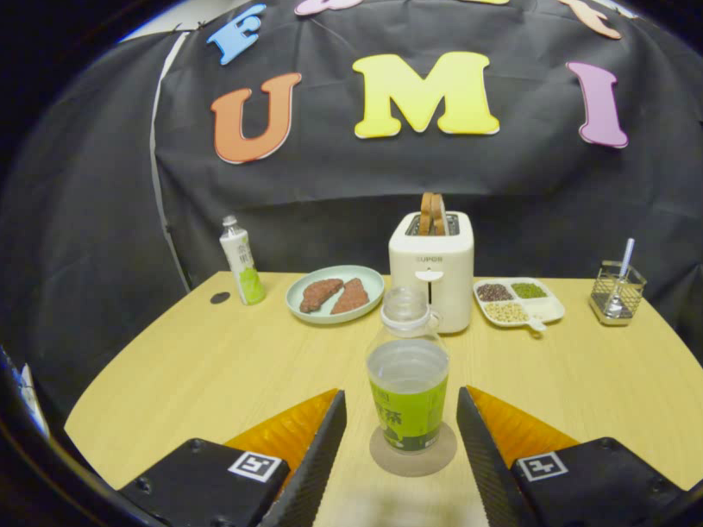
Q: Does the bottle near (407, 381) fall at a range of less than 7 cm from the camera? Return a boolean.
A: False
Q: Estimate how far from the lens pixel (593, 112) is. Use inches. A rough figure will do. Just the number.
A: 14
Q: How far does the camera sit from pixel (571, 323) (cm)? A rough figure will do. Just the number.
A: 34
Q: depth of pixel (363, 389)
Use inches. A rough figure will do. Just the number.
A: 12
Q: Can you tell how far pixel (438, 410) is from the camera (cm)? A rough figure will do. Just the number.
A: 19
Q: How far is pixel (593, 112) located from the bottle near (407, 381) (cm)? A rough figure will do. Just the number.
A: 77
